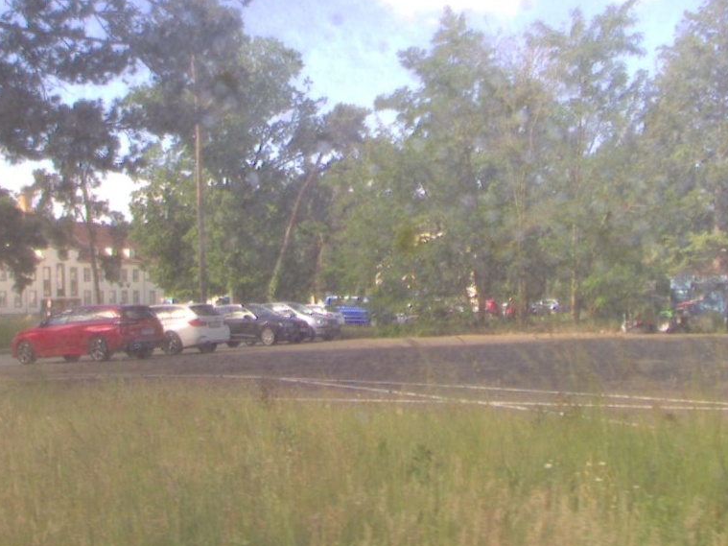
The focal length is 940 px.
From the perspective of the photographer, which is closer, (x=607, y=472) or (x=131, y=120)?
(x=607, y=472)

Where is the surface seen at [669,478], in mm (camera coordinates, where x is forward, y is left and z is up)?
(4952, -1602, -1036)

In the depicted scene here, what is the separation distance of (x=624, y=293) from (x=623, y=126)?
17.1 feet

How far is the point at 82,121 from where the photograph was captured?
17.9 metres

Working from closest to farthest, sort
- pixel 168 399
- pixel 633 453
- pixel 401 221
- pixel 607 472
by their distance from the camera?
pixel 607 472, pixel 633 453, pixel 168 399, pixel 401 221

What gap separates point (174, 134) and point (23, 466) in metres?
15.5

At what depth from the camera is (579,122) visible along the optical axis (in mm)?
29084

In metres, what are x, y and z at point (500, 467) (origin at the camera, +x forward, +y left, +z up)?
(5.80, -0.84, -1.16)

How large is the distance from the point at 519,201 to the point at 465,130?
3.03 meters

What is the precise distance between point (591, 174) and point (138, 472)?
2402 cm

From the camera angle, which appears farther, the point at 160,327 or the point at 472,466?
the point at 160,327

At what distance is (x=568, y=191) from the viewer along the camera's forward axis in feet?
98.1

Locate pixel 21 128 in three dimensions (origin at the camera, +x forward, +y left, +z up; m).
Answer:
(20.11, 7.33, 2.97)

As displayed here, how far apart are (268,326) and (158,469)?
25.9 m

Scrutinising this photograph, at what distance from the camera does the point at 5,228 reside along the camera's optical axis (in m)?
43.4

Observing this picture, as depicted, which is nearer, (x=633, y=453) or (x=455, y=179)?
(x=633, y=453)

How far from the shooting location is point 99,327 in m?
23.6

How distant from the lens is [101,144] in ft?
61.0

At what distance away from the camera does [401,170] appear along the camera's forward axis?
2974cm

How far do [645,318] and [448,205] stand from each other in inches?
308

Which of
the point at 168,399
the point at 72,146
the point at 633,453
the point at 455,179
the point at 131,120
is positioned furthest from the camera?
the point at 455,179

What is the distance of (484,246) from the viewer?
3280 centimetres

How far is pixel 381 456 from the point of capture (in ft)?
19.3
